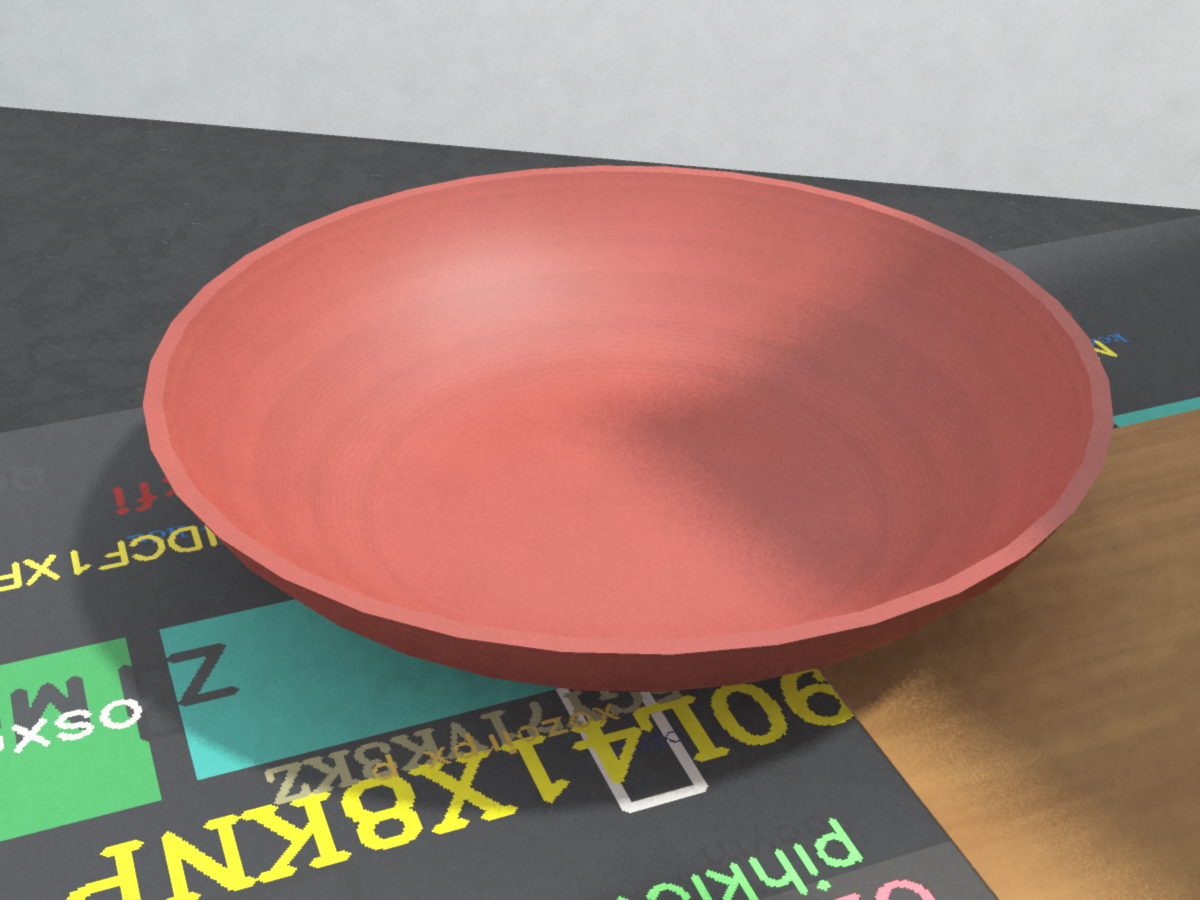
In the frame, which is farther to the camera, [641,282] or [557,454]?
[641,282]

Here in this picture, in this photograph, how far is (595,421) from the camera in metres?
0.311

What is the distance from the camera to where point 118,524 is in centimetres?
28.9

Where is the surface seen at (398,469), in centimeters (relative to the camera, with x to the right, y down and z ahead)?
(-3.7, 0.4, 29.6)

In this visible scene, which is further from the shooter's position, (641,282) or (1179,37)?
(1179,37)

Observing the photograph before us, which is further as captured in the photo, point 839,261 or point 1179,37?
point 1179,37

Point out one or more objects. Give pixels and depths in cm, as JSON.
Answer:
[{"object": "bowl", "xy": [628, 423], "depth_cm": 31.0}]

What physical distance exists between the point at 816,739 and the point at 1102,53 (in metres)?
2.345

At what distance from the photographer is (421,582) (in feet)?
0.878

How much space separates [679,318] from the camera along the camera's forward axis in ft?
1.086

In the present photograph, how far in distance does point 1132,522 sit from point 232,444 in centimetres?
15.9

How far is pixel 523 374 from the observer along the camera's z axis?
0.323m

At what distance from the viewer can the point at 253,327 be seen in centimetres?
29.6

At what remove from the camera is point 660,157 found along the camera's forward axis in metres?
2.620

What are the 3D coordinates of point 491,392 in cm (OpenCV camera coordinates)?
(-2.1, -1.1, 31.8)

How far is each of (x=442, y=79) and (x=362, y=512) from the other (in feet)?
7.981

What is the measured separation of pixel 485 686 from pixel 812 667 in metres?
0.056

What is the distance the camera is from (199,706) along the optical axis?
0.248m
